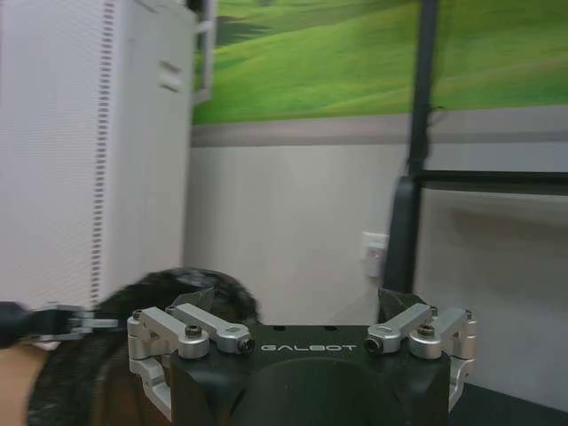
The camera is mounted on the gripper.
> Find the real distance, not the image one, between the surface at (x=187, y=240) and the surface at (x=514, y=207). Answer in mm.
Looks like 1051 millimeters.
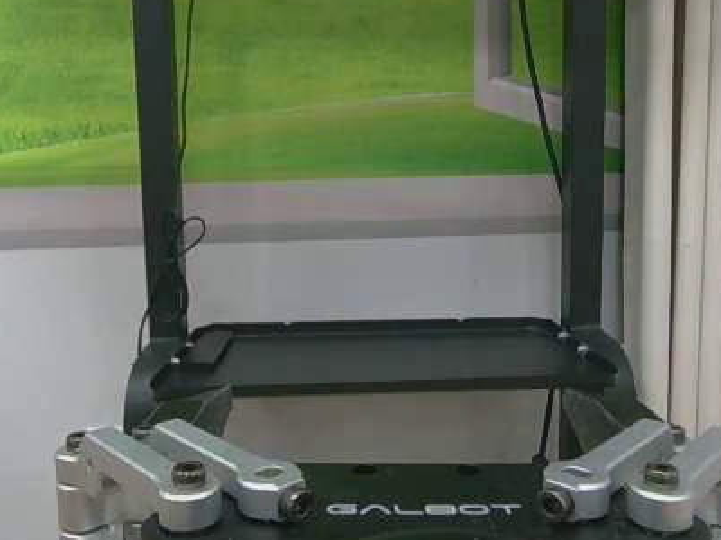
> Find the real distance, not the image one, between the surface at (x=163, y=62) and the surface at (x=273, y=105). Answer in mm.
Looks like 179 millimeters.
